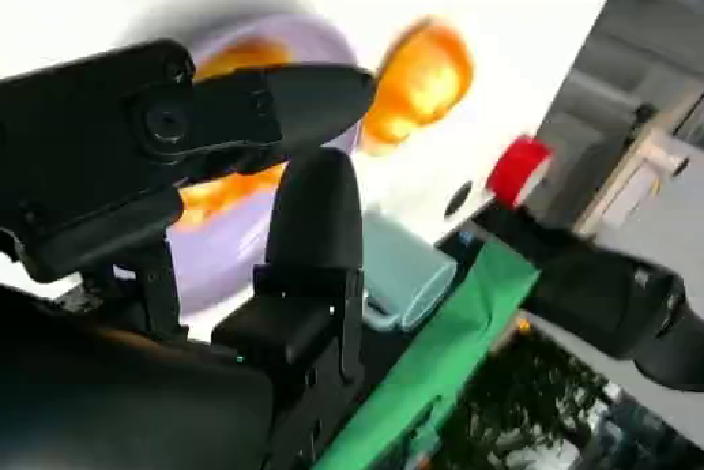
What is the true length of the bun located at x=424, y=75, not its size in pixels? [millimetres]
About 102 mm.
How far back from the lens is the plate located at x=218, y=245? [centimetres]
About 35.3 cm.
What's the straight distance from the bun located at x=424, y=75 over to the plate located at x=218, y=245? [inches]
About 7.2 in.
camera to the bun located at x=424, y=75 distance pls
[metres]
About 0.367 m.
